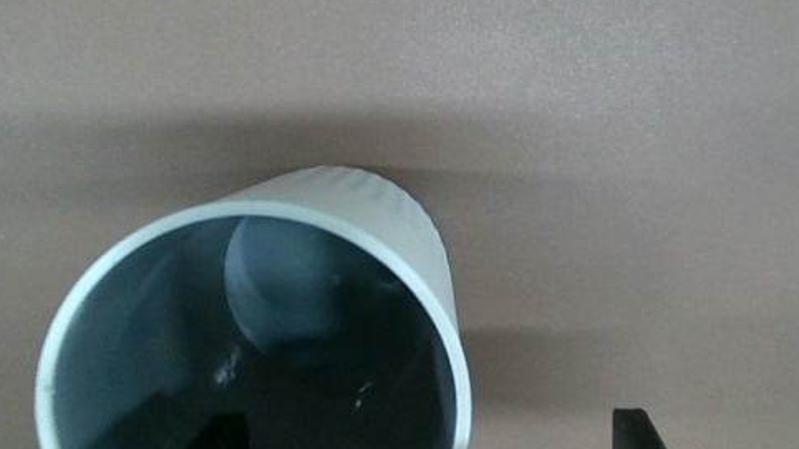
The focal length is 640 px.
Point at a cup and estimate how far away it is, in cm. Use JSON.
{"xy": [287, 304], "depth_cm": 21.3}
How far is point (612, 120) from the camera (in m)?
0.210
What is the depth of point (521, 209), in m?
0.213
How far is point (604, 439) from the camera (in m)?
0.226
